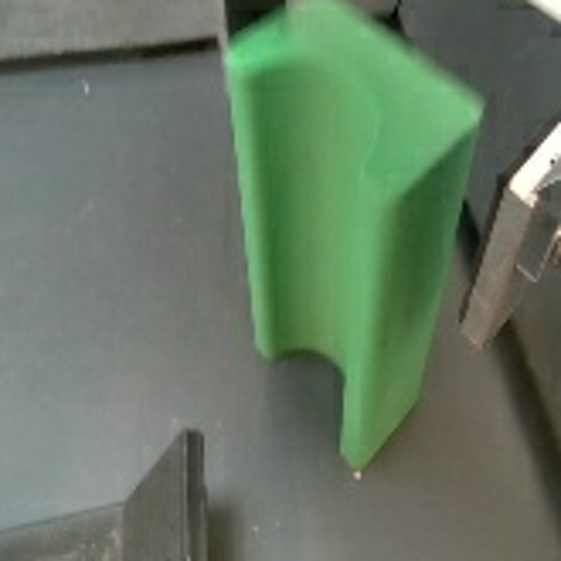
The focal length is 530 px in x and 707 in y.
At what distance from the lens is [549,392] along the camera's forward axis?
0.601ft

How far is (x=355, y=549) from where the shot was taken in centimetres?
17.4

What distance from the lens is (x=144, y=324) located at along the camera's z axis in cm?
22.4

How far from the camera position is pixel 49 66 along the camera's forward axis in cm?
31.5

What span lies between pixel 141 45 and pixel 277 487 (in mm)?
213

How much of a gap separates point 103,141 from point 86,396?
0.379 feet

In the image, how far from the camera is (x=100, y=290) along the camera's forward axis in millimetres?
234

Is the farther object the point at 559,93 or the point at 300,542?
the point at 559,93

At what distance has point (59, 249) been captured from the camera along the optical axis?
0.25 meters

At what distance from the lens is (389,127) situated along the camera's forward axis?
0.12 m

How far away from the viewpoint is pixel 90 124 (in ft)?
0.95

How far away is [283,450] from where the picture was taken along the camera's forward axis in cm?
19.3

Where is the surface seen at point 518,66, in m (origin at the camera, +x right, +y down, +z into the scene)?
(0.108, -0.073, 0.233)

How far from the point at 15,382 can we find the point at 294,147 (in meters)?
0.14

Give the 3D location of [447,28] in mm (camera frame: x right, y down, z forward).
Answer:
(89, -101, 277)

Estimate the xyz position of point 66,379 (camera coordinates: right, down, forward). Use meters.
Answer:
(-0.083, 0.029, 0.214)

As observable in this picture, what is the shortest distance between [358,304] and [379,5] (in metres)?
0.22

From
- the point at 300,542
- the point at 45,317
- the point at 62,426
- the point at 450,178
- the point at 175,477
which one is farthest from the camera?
the point at 45,317

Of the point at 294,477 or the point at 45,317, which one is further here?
the point at 45,317

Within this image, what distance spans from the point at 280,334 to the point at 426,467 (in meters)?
0.07

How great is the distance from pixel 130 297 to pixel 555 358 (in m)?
0.17

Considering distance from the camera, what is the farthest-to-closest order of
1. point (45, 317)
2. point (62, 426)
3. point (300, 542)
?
1. point (45, 317)
2. point (62, 426)
3. point (300, 542)

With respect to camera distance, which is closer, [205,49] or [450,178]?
[450,178]
